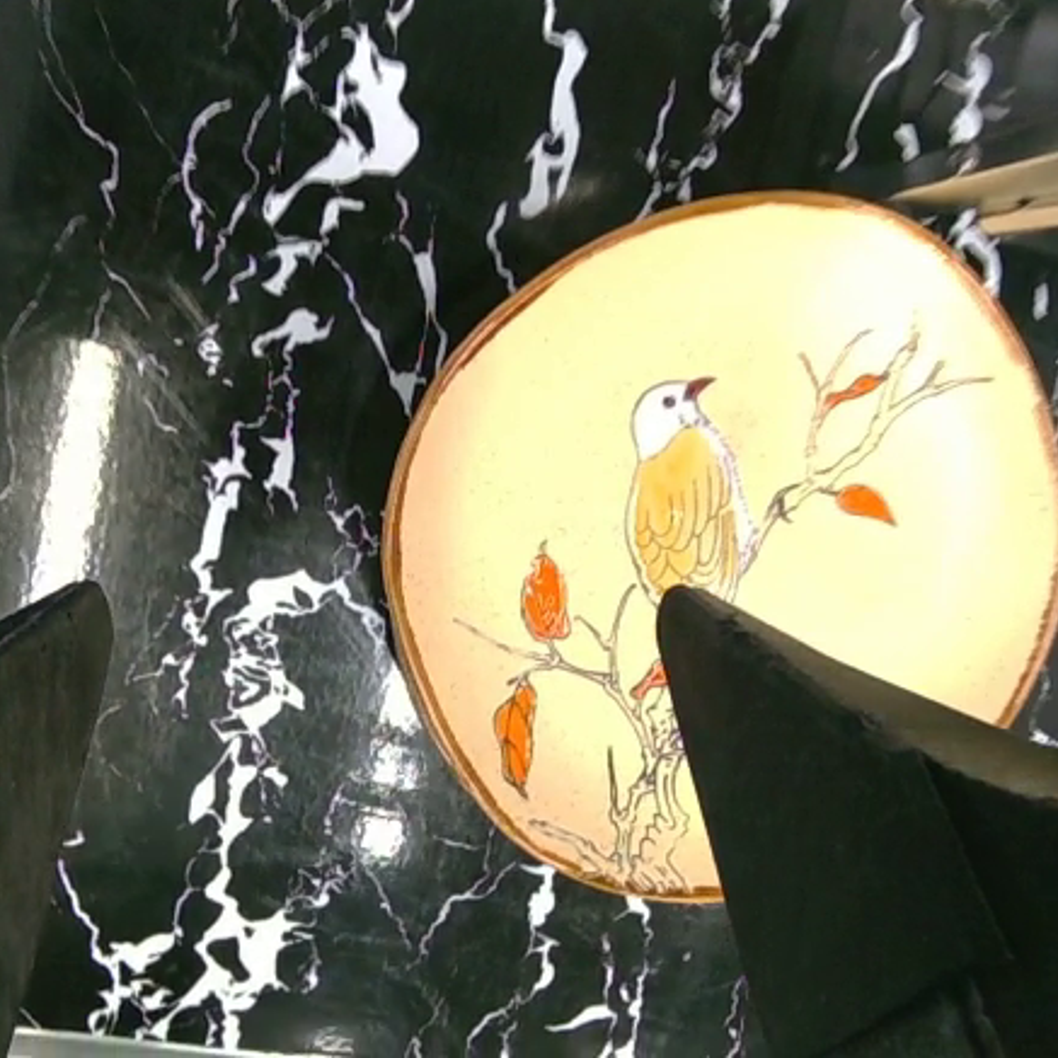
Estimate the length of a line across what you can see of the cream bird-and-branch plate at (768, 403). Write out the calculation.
True span ≈ 19.4 cm
Edge pixels: (422, 708), (1023, 349)
Span in pixels = √((1023 − 422)² + (708 − 349)²) = 700 px
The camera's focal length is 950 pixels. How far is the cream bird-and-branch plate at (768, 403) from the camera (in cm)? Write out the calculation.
Distance from the camera = focal length × true span ÷ span in pixels = 950 × 19.4 ÷ 700 = 26.3 cm
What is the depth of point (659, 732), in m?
0.28
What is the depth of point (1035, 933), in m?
0.06
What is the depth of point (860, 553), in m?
0.28
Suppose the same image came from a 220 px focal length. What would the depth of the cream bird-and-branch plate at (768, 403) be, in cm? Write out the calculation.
Distance from the camera = focal length × true span ÷ span in pixels = 220 × 19.4 ÷ 700 = 6.1 cm
